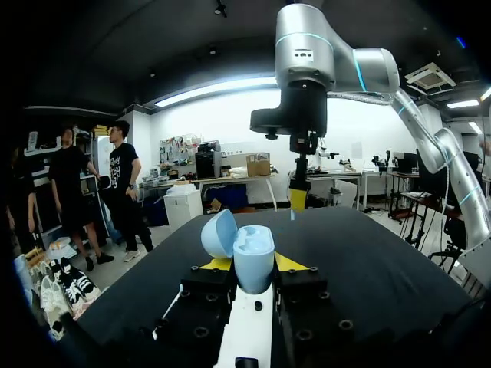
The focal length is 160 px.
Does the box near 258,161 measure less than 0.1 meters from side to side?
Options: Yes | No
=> No
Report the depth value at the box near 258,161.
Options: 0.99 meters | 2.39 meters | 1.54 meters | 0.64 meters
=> 2.39 meters
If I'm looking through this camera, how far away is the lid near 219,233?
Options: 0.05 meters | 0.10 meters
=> 0.10 meters
